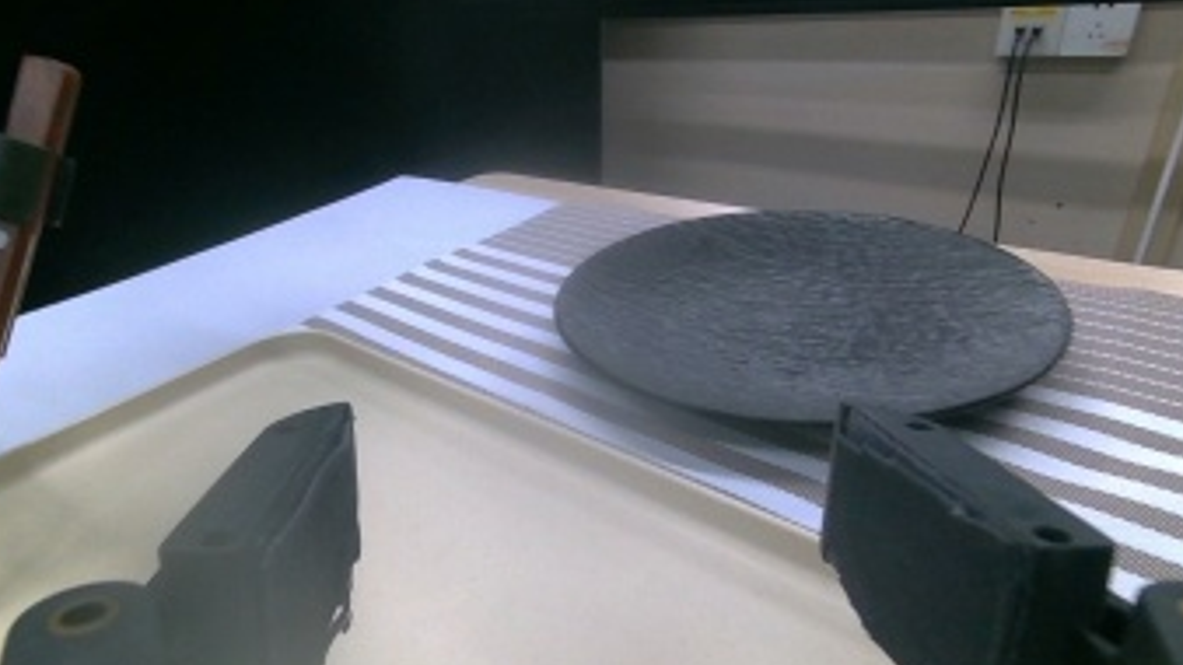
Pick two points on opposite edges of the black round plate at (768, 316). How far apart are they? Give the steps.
Actual span ~ 19.9 cm
Opposite edges: (558, 316), (1069, 316)
Span in pixels = 1069 - 558 = 511 px
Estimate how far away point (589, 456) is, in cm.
26.9
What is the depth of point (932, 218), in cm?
136.8
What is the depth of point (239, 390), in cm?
35.6
